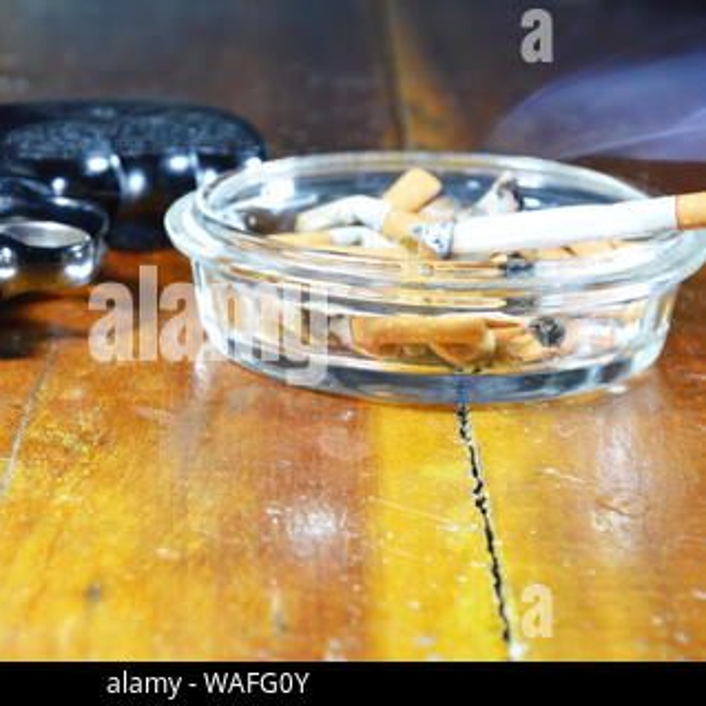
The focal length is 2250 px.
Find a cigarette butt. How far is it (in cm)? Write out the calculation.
Pixel: (417, 330)
Opposite edges: (350, 330), (485, 328)
Apparent size = √((485 - 350)² + (330 - 328)²) = 135 px
Actual size ≈ 2.7 cm
Depth = focal length · actual size / apparent size = 2250 · 2.7 / 135 = 45.0 cm
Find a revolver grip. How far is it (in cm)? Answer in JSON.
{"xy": [91, 153], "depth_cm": 54.6}
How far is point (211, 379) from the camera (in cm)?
46.8
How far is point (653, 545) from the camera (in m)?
0.401
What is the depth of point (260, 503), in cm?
41.4
